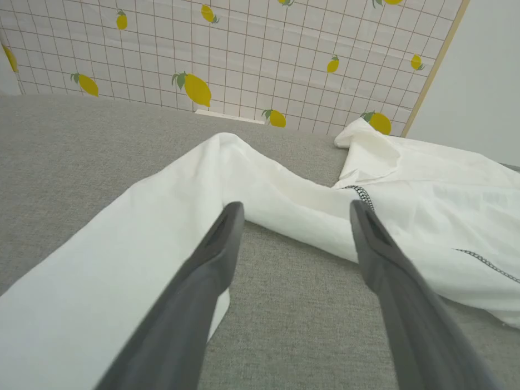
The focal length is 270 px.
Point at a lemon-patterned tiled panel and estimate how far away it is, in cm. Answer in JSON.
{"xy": [243, 50], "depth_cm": 76.4}
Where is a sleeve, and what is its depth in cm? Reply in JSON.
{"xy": [99, 278], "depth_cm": 15.7}
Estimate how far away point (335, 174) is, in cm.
29.5
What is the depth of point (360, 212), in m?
0.097
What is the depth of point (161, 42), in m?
0.753
